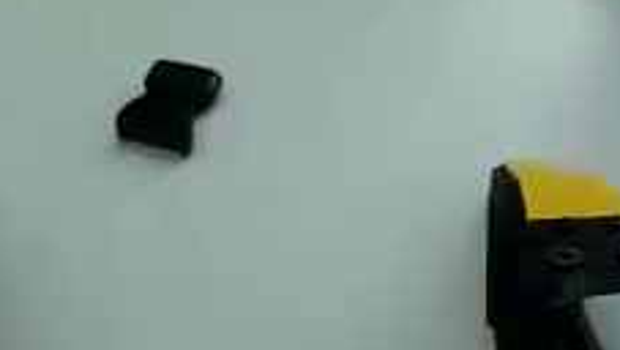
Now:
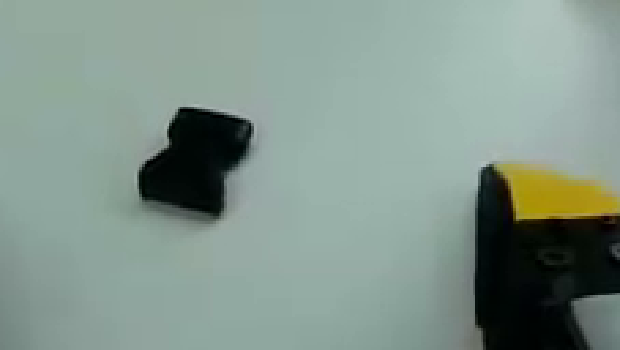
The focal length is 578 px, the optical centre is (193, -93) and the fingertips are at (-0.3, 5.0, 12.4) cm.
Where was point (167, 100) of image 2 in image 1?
[149, 57]
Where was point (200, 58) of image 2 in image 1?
[192, 36]
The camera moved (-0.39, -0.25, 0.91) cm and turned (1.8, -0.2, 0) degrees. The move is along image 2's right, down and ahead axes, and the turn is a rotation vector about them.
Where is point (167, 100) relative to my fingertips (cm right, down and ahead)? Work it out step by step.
Match in image 1: (149, 57)
Lens distortion: too large to triangulate
Estimated depth ≈ 15.2 cm
Right of the camera ≈ -0.7 cm
Down from the camera ≈ 5.3 cm
Offset = (right, down, depth) - fingertips = (-0.7, 5.3, 15.2) - (-0.3, 5.0, 12.4) = (-0.4, 0.3, 2.8) cm
Is that point where the fingertips would close? no
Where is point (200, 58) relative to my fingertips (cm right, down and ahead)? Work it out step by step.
Match in image 1: (192, 36)
Lens distortion: too large to triangulate
Estimated depth ≈ 16.9 cm
Right of the camera = (x - centre x) * depth / focal length = (200 - 193) * 16.9 / 578 = 0.2 cm
Down from the camera = (y - centre y) * depth / focal length = (58 - (-93)) * 16.9 / 578 = 4.4 cm
Offset = (right, down, depth) - fingertips = (0.2, 4.4, 16.9) - (-0.3, 5.0, 12.4) = (0.5, -0.6, 4.5) cm
Is that point where the fingertips would close? no
